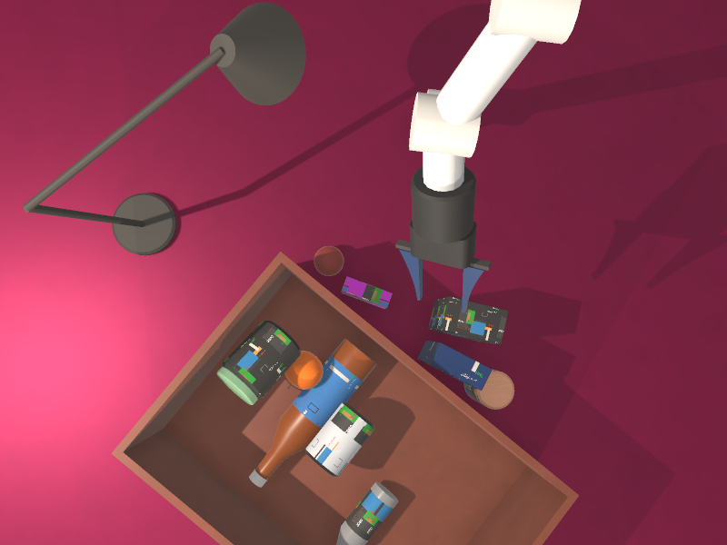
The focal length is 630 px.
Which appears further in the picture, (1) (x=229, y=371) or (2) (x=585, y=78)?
(2) (x=585, y=78)

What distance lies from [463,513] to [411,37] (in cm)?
92.8

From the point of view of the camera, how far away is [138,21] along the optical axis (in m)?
1.242

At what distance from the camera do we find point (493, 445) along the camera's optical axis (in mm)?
1195

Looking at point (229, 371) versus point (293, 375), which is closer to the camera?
point (229, 371)

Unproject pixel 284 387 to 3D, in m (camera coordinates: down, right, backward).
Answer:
(0.217, -0.148, -1.190)

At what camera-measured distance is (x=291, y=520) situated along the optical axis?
1.170 metres

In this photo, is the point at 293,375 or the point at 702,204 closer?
the point at 293,375

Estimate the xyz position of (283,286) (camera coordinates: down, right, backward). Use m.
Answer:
(0.027, -0.154, -1.206)

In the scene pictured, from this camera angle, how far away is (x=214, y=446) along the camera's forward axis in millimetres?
1176

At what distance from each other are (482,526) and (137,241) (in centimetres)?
83.7

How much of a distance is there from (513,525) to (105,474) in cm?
74.0

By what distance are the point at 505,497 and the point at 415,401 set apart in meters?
0.242

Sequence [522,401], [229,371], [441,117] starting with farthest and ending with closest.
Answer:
[522,401] > [229,371] > [441,117]

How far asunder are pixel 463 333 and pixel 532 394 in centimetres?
26.6

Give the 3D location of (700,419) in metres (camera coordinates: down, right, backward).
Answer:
(0.283, 0.648, -1.216)

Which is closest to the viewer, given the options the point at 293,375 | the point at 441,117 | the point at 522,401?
the point at 441,117

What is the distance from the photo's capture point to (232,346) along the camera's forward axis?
1.193 metres

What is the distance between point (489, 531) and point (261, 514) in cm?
41.3

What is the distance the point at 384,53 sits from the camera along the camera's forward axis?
49.40 inches

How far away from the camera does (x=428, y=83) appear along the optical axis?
1.253 meters

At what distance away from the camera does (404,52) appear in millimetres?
1256

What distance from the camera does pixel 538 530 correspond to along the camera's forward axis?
0.985m
